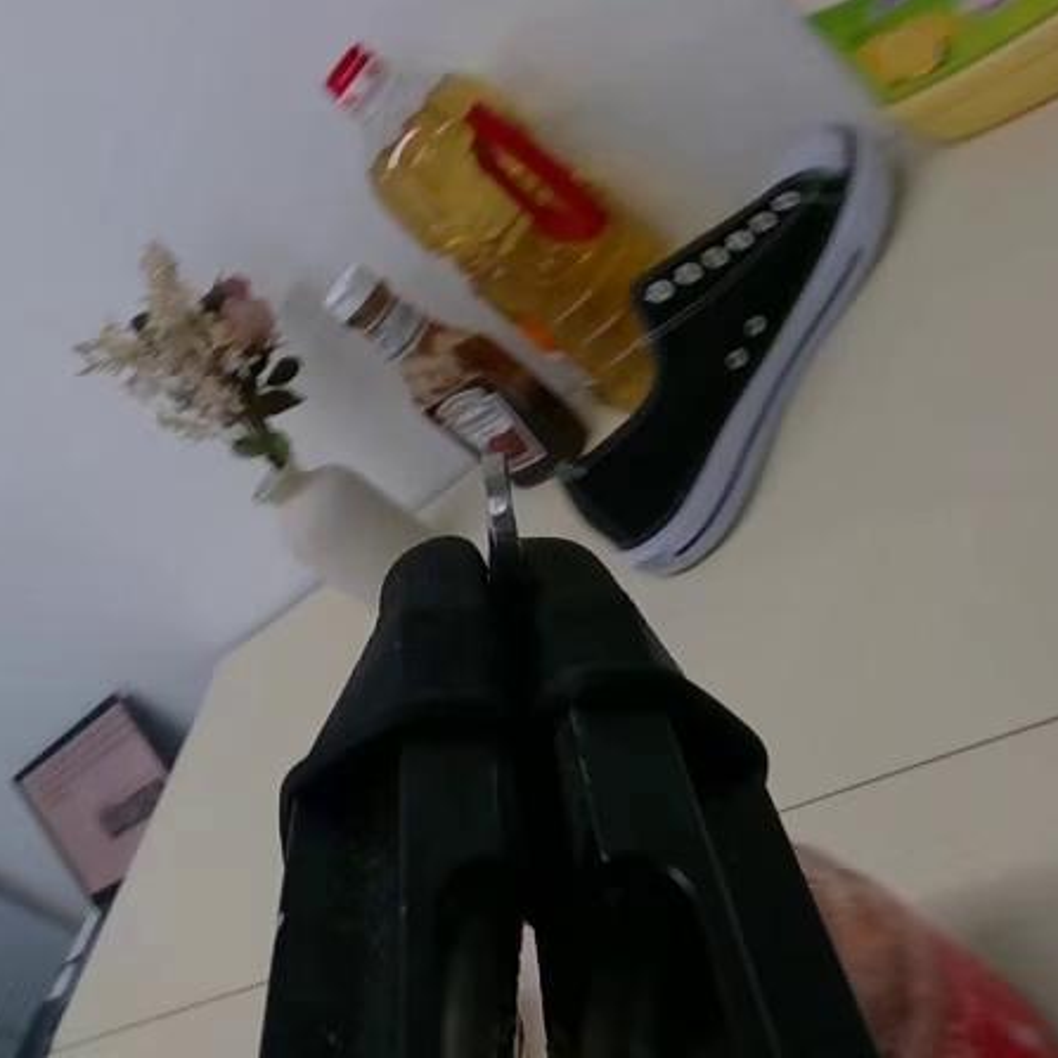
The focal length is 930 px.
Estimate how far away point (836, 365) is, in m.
0.46
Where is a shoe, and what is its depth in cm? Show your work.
Position in the image: (742, 311)
Opposite edges: (635, 288), (800, 375)
Size in pixels = sqrt((800 - 635)^2 + (375 - 288)^2) = 187 px
Real size: about 9.5 cm
Distance from the camera = focal length * real size / size in pixels = 930 * 9.5 / 187 = 47.2 cm
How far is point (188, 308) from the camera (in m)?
0.62
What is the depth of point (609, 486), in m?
0.45
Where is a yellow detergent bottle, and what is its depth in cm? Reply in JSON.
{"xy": [966, 22], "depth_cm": 42.6}
